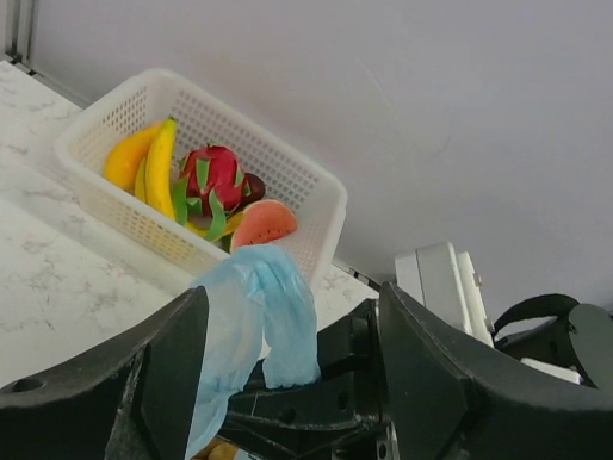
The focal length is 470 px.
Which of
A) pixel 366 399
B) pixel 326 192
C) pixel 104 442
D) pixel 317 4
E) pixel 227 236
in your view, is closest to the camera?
pixel 104 442

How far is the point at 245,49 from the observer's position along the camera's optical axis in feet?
2.12

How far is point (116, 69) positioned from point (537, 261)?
727 mm

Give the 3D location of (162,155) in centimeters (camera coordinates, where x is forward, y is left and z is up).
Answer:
(57.0, 17.6, 9.1)

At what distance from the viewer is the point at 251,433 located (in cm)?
25.1

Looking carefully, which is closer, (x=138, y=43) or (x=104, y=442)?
(x=104, y=442)

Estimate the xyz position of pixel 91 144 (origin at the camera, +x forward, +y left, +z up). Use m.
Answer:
(0.569, 0.265, 0.105)

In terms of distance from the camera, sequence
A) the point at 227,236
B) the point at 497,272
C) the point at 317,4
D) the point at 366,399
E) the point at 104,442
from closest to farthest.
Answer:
1. the point at 104,442
2. the point at 366,399
3. the point at 317,4
4. the point at 227,236
5. the point at 497,272

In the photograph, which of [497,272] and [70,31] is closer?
[70,31]

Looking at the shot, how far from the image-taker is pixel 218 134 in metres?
0.71

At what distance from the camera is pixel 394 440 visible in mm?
194

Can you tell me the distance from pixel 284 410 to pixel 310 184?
535 mm

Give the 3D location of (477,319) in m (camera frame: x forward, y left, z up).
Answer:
(0.165, -0.060, -0.032)

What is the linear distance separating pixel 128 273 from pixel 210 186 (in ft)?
0.49

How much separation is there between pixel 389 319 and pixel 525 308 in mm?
127

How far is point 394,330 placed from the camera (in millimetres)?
131

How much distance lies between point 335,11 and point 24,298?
49.5cm

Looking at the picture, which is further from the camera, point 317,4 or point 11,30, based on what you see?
point 11,30

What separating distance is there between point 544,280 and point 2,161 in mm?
813

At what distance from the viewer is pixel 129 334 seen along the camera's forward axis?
10.2 centimetres

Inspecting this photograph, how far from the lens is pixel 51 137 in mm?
633

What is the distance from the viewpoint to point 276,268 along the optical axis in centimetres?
17.1

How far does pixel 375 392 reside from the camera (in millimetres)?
202
